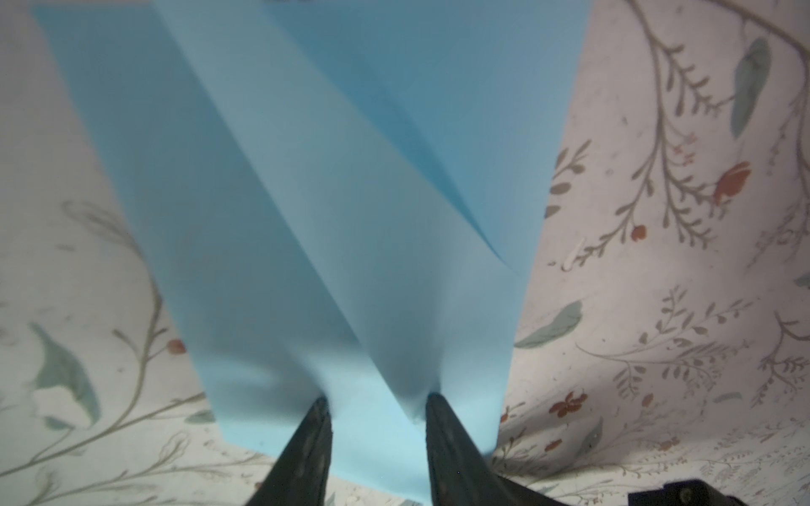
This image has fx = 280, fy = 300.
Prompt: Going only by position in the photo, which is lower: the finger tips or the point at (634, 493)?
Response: the point at (634, 493)

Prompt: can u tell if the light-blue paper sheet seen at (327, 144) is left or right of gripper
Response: left

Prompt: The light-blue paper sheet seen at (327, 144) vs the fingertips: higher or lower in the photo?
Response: higher

